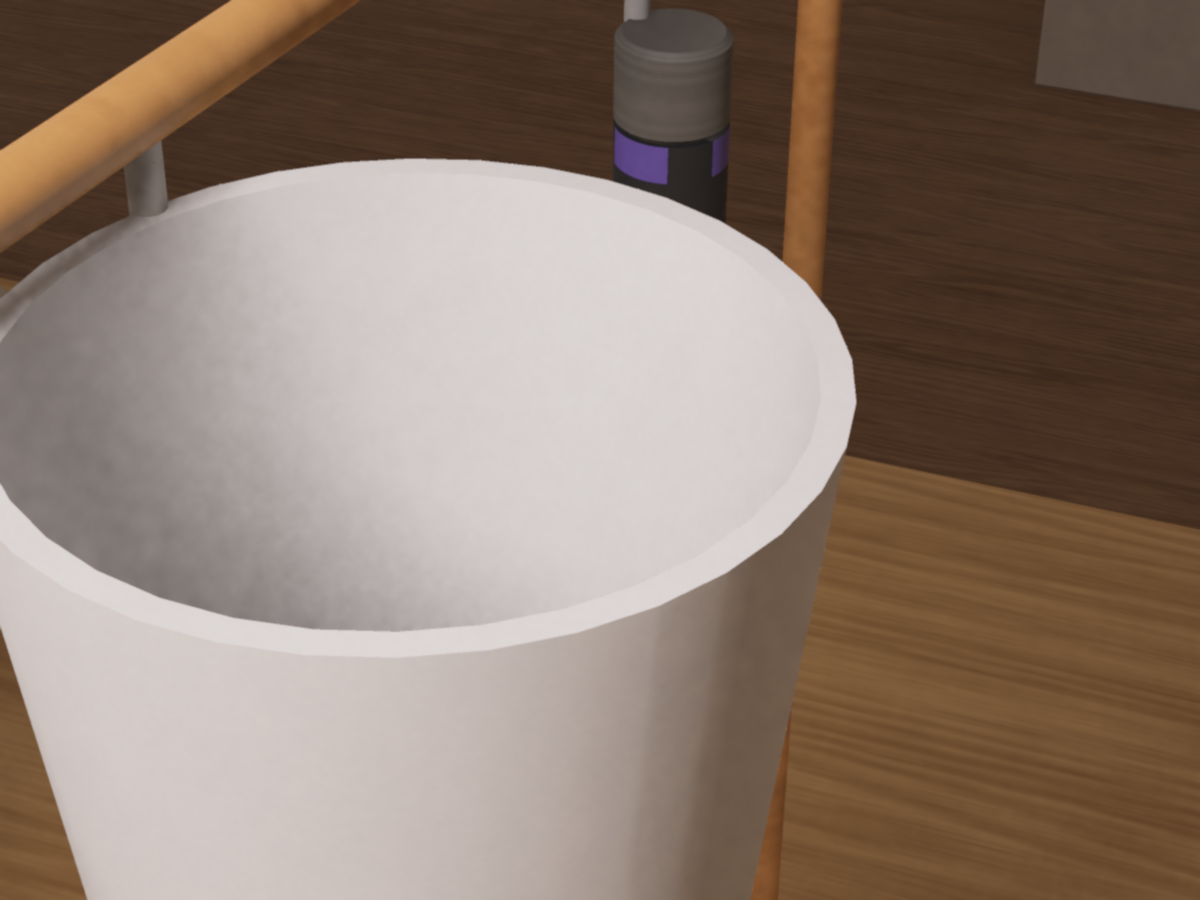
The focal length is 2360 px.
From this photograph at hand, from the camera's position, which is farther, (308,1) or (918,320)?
(918,320)

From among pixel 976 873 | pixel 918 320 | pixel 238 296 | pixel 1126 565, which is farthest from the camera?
pixel 918 320

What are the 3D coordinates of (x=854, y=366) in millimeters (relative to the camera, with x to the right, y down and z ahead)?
(256, -84, 2373)

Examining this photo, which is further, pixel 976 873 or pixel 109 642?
pixel 976 873

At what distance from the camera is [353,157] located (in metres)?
2.734

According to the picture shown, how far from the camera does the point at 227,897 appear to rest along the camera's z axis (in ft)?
0.643

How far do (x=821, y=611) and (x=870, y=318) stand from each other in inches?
61.43

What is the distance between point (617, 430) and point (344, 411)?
0.029 meters

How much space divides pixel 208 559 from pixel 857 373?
2.140 meters

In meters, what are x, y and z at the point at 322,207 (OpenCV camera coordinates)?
(-0.028, -0.024, 0.235)

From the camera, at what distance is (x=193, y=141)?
9.066ft

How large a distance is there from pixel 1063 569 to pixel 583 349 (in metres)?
0.724

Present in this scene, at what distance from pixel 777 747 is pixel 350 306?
65 millimetres

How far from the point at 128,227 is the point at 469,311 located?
0.120 feet

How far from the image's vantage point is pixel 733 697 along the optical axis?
19.5 cm

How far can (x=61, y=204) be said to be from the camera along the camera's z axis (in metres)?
0.211

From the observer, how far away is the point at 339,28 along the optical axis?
302.4 cm

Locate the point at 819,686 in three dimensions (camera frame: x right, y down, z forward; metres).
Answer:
(0.082, 0.088, 0.878)

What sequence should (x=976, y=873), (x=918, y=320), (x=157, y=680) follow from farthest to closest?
(x=918, y=320)
(x=976, y=873)
(x=157, y=680)

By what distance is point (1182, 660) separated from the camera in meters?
0.892

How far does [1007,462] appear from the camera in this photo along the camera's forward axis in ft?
7.338

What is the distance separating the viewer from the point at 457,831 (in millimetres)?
187
